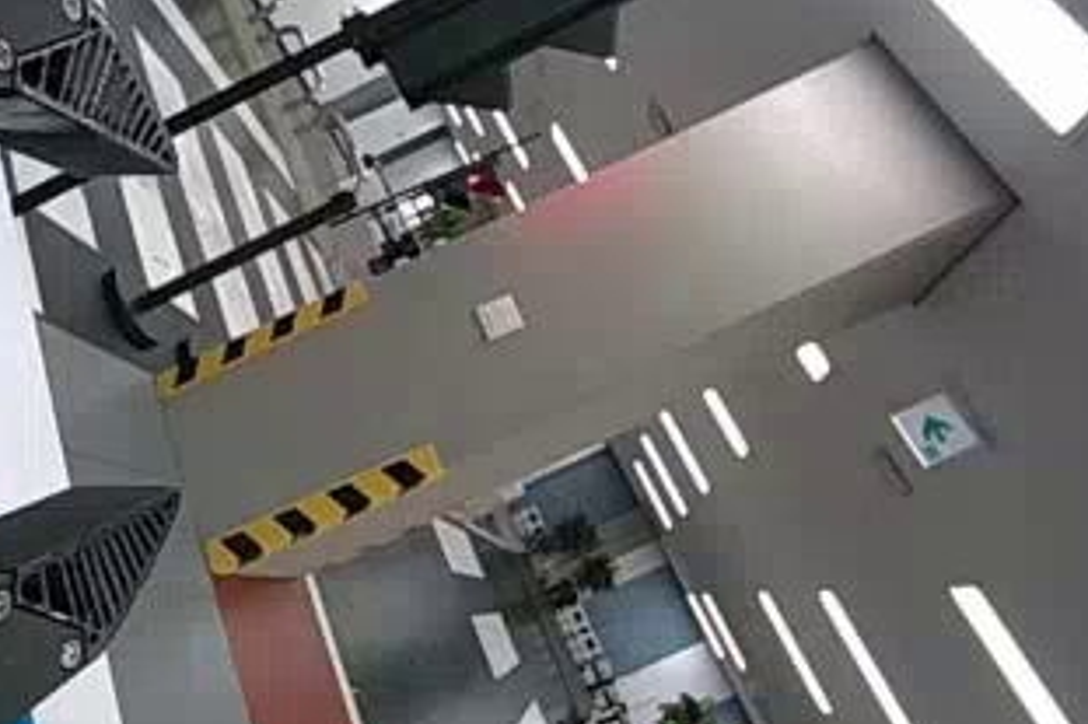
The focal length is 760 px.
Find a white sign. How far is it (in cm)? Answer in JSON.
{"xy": [935, 431], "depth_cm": 291.9}
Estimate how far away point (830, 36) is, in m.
2.747
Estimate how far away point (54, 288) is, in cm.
229.9
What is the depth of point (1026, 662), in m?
3.414
